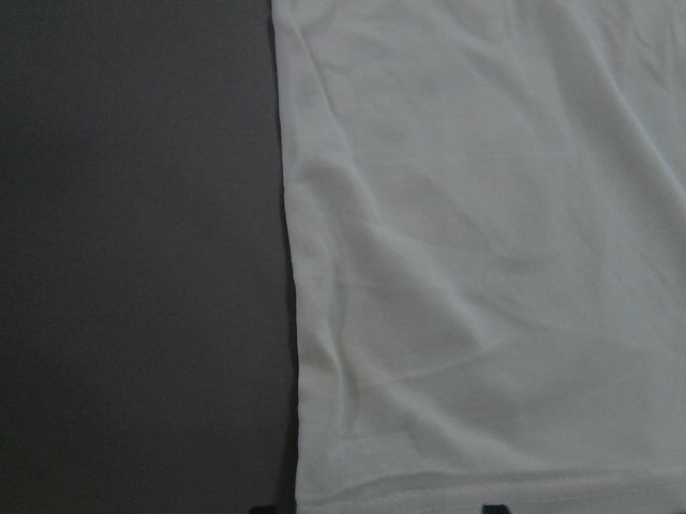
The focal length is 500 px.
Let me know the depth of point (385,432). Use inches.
6.6in.
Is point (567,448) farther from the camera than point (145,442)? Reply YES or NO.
YES
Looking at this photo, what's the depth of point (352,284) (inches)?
About 6.8in.
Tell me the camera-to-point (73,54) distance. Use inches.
Close to 6.4in.
